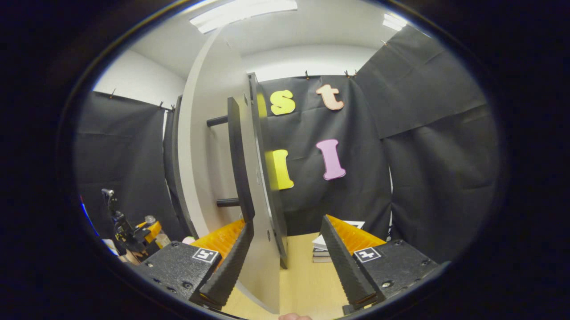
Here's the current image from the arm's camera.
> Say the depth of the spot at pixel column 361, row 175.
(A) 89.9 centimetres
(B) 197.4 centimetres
(A)
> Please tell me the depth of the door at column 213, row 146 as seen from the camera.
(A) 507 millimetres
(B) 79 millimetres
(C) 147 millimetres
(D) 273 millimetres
(C)
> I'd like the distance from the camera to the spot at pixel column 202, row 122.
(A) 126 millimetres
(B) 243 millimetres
(A)
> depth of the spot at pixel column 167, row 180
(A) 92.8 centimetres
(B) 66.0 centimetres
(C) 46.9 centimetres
(A)
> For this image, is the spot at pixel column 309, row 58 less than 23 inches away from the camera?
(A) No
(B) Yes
(A)
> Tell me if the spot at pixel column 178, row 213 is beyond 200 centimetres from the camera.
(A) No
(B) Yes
(A)
